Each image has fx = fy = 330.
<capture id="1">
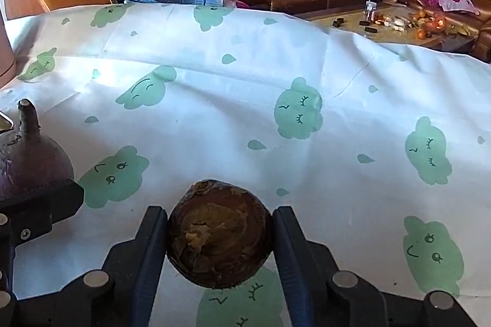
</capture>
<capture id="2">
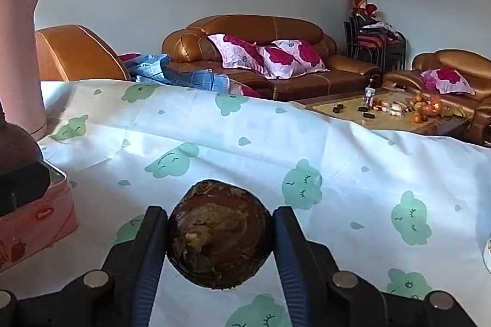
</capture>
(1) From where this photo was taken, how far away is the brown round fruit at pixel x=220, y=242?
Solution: It's 10.4 centimetres away.
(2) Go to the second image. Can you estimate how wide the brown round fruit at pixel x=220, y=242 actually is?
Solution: My estimate is 3.7 centimetres.
